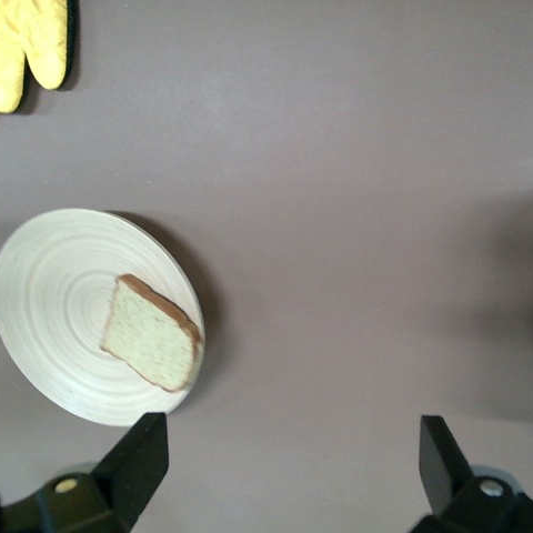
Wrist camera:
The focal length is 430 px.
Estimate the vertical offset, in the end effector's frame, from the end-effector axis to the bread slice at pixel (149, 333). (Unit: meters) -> 0.065 meters down.
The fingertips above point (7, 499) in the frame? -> Yes.
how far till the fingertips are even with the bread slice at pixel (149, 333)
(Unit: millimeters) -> 370 millimeters.
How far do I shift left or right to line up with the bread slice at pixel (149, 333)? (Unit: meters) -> 0.207 meters to the left.
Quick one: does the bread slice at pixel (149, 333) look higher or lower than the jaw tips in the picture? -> Higher.
